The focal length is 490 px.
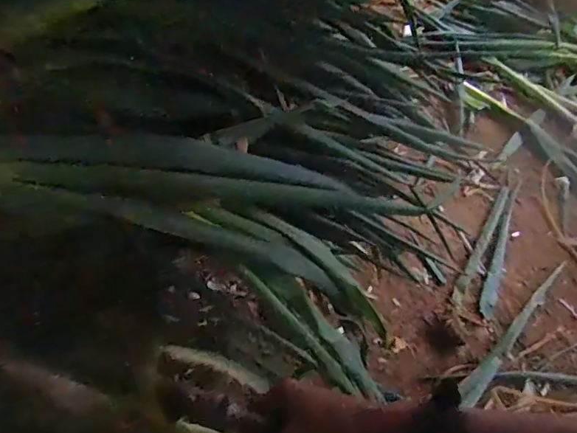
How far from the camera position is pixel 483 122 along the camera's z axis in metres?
1.413

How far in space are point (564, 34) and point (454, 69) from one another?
0.379 metres

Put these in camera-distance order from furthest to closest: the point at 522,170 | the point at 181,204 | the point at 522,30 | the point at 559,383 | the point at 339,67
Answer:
the point at 522,30 > the point at 522,170 > the point at 559,383 > the point at 339,67 > the point at 181,204

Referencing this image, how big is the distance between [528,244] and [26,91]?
3.447 ft

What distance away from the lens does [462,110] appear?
1458 millimetres

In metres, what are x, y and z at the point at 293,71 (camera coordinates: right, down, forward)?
(0.008, -0.207, 0.688)

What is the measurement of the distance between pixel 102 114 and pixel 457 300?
30.36 inches

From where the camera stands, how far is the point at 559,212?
47.36 inches

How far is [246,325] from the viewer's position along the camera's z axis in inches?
22.86

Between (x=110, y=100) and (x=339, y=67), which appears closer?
(x=110, y=100)

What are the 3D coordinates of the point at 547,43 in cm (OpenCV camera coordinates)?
(87.5, -58.6, 154.3)

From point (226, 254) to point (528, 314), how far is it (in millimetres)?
740

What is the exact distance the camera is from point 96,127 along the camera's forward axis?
62.9 centimetres

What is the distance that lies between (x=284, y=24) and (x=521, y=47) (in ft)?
4.106

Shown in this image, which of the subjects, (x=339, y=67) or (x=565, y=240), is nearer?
(x=339, y=67)

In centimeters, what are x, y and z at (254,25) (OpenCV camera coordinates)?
(-4.4, -25.7, 65.2)

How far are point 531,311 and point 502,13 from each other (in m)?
1.178

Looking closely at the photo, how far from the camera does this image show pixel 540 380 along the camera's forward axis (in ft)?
3.006

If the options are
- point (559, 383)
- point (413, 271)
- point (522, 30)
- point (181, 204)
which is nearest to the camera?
point (181, 204)

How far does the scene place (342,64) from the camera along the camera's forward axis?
0.709 meters

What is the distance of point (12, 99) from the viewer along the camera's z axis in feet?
2.021

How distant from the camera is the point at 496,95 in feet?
4.772

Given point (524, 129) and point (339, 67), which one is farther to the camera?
point (524, 129)
